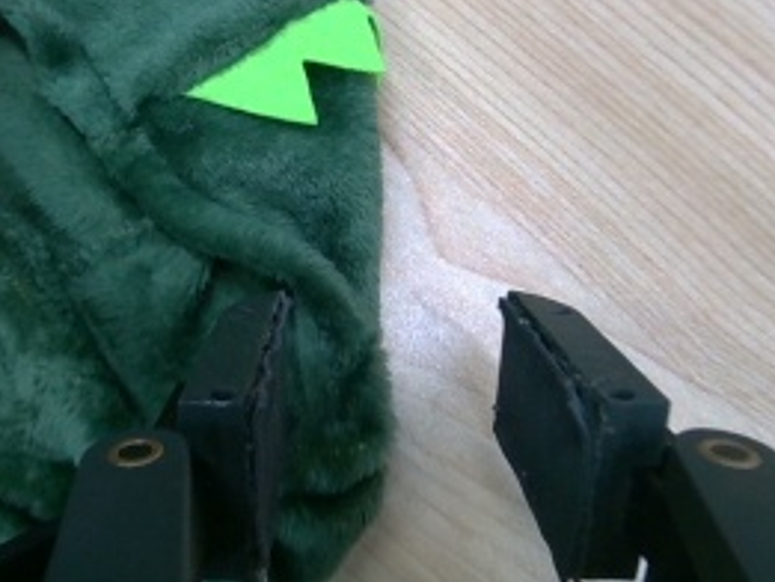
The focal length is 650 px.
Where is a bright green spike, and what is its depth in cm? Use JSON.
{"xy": [259, 87], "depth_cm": 12.1}
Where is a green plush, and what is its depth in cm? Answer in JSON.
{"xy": [43, 209], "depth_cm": 11.8}
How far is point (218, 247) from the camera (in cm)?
11.2
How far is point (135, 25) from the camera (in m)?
0.125
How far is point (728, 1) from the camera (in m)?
0.142
